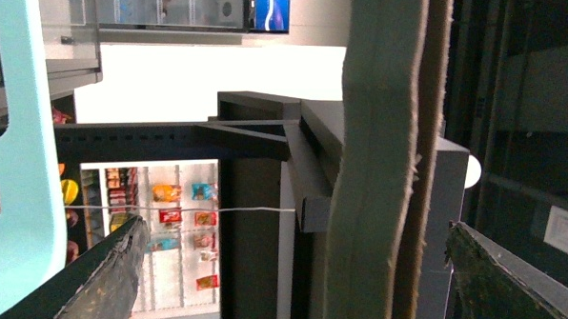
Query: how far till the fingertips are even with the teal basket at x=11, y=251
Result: 0.082 m
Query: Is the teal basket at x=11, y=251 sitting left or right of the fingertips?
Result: Left
